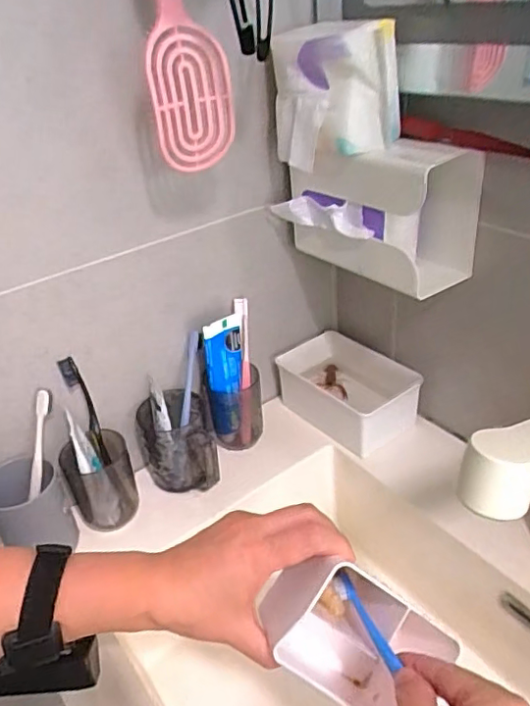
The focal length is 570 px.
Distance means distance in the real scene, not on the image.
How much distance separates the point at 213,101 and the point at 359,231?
0.666ft

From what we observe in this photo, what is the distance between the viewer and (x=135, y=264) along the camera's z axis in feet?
1.951

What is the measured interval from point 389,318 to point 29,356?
1.437ft

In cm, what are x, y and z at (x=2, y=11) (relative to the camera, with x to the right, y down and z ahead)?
(-20.8, -27.1, 45.0)

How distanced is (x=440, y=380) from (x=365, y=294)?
148mm

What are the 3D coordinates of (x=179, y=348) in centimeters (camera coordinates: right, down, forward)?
(-10.1, -0.5, 66.6)

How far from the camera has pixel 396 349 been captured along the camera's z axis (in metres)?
0.750

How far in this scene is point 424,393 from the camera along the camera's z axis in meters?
0.737

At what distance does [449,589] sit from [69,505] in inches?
16.70

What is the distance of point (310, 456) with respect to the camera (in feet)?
2.330

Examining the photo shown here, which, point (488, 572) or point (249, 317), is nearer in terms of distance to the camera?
point (488, 572)

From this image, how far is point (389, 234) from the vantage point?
576mm

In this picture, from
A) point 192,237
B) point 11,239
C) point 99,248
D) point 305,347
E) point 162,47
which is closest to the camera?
point 162,47

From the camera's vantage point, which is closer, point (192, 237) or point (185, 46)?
point (185, 46)

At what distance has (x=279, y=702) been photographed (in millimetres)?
593

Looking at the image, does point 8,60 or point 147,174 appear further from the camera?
point 147,174

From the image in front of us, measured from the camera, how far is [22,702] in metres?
0.736

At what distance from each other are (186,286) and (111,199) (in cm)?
13.4

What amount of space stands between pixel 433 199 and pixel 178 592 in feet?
1.462

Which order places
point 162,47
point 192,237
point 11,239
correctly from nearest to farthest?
point 162,47 → point 11,239 → point 192,237

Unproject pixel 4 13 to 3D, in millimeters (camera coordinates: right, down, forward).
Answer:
(-208, -271, 452)

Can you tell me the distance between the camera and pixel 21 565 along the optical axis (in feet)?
1.230

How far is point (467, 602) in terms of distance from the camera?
0.615 m
